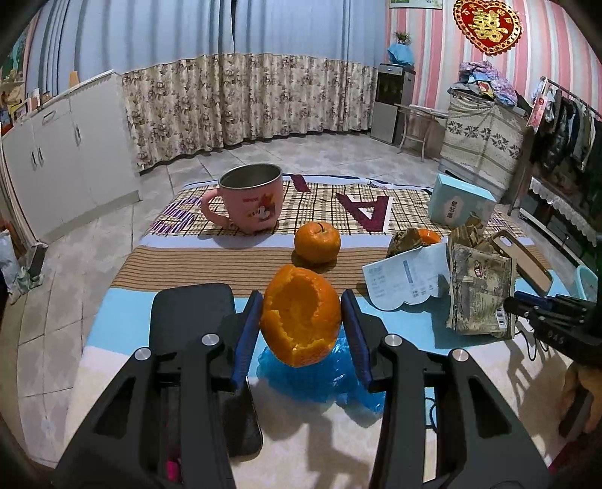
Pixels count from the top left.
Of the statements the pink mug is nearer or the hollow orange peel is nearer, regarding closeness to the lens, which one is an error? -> The pink mug is nearer.
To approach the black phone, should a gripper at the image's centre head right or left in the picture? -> Left.
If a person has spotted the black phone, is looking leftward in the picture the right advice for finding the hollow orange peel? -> No.
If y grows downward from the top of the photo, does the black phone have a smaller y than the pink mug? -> No.
